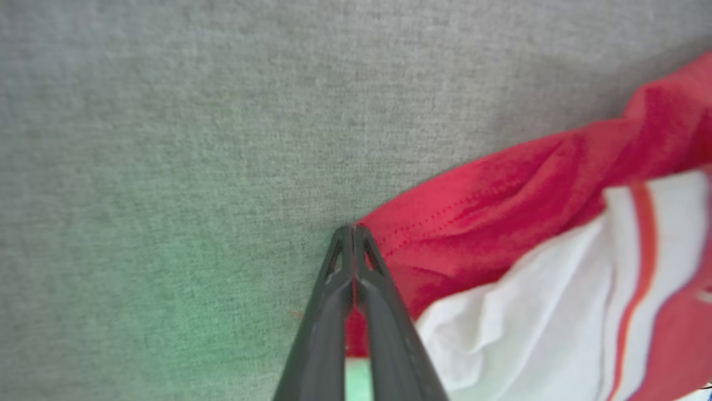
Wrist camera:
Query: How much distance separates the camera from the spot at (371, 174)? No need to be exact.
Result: Approx. 9 centimeters
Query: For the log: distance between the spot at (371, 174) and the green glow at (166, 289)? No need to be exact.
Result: Approx. 7 centimeters
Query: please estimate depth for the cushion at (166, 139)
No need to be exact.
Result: Approx. 8 centimeters
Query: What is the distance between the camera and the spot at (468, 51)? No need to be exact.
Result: Approx. 9 centimeters
